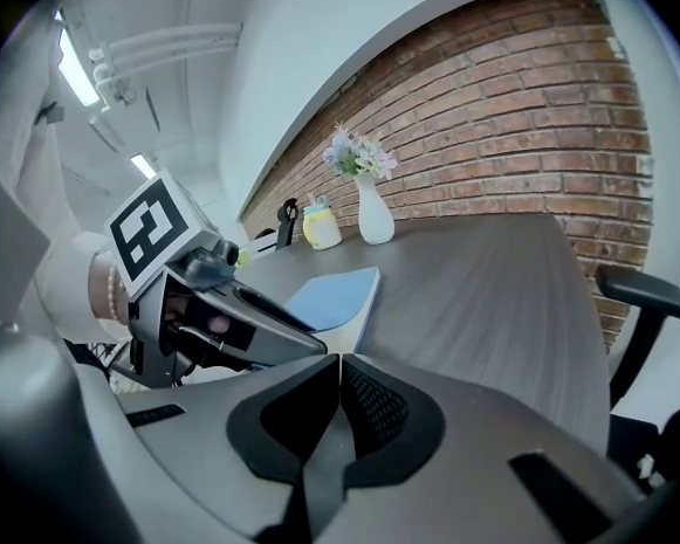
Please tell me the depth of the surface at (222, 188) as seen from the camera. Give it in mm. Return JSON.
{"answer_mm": 3722}
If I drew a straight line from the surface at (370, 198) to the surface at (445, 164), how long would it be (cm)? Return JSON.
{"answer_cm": 32.1}
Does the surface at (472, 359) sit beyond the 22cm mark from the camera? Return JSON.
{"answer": false}
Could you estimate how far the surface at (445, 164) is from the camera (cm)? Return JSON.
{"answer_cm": 48.9}
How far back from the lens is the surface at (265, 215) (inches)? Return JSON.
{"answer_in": 91.6}
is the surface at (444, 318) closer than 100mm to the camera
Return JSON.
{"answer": false}
